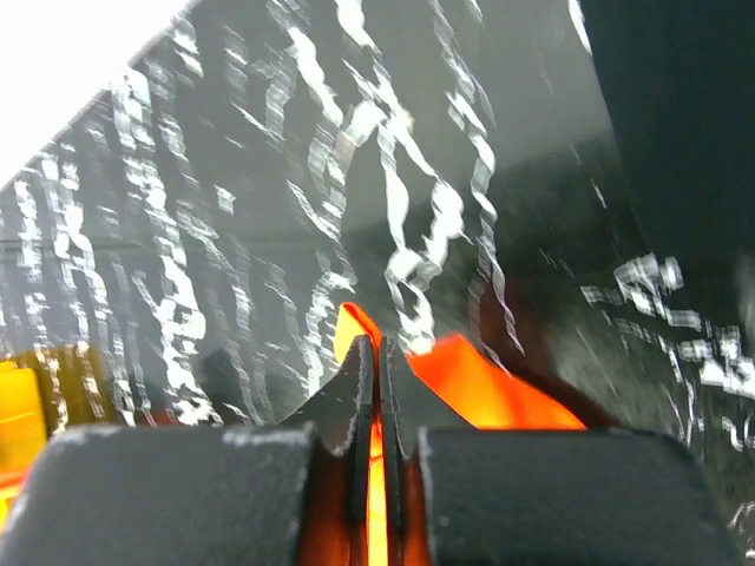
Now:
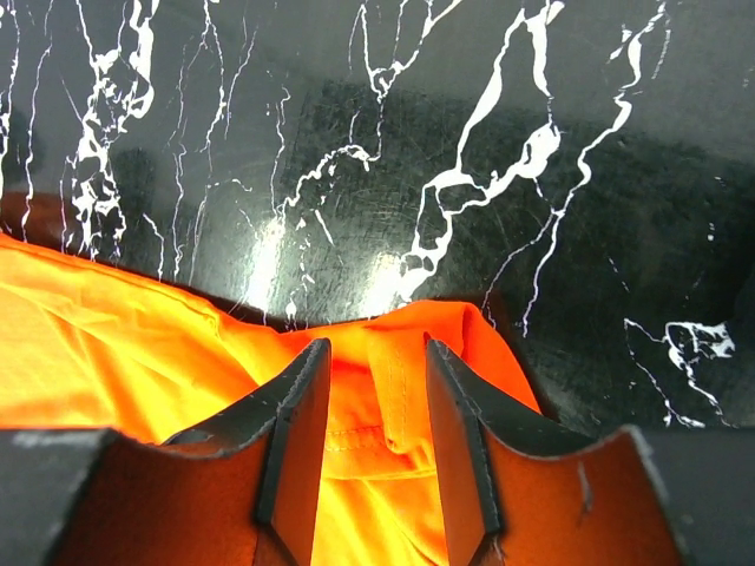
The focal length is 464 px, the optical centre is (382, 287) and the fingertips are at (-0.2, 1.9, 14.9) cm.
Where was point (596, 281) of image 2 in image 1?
[544, 277]
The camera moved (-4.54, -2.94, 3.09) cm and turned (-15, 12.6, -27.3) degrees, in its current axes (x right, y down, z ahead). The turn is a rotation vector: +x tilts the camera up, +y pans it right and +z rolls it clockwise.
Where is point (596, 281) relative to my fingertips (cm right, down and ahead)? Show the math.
Match in image 1: (544, 277)
Lens distortion: small
Without the rotation = (544, 277) rotated by (15, -12.6, 27.3) degrees = (457, 211)
Disparity in x = 457 - 596 = -139 px
Pixels from centre = 457 - 382 = 75 px
Depth = (focal length · move right - pixels from centre · move ahead) / disparity = (464 · (-4.54) - 75 · 3.09) / (-139) = (-2106.56 - 231.75) / (-139) = -2338.31 / (-139) = 16.8 cm
Right of the camera = (x - centre x) · depth / focal length = (596 - 382) · 16.8 / 464 = 7.7 cm
Down from the camera = (y - centre y) · depth / focal length = (281 - 287) · 16.8 / 464 = -0.2 cm
From the fingertips = (right, down, depth) - fingertips = (7.7, -0.2, 16.8) - (-0.2, 1.9, 14.9) = (7.9, -2.1, 1.9) cm
Would the fingertips close on that exact spot? no
